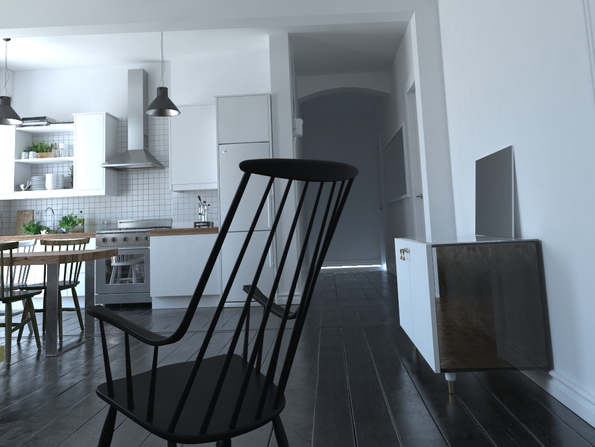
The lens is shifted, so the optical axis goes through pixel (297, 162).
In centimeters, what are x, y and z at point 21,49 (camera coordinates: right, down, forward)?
(-333, -136, 619)

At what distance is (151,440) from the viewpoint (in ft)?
6.91

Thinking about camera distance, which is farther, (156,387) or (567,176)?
(567,176)

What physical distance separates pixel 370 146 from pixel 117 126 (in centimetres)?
547

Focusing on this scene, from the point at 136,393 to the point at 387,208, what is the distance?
7501 millimetres

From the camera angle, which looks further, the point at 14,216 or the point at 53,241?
the point at 14,216

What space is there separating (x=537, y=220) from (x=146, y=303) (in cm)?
494

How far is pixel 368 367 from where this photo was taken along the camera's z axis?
3034 millimetres

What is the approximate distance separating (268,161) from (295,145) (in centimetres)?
488

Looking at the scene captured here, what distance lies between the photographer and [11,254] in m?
3.60

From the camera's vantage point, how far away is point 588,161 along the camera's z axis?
202 cm

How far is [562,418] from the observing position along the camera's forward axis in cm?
215

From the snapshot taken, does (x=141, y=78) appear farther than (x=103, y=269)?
Yes

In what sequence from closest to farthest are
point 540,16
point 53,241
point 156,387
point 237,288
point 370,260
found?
point 156,387 < point 540,16 < point 53,241 < point 237,288 < point 370,260

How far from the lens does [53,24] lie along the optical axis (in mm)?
4605

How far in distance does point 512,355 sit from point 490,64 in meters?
5.86

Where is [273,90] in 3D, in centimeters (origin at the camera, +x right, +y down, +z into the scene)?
(-27, -83, 593)

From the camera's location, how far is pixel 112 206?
667cm

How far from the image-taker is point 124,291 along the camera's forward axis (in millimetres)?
5868

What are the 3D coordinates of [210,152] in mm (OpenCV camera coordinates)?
(-1043, -115, 6141)

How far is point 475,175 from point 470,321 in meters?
4.21

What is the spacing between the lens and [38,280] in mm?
6094

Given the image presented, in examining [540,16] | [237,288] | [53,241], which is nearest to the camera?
[540,16]
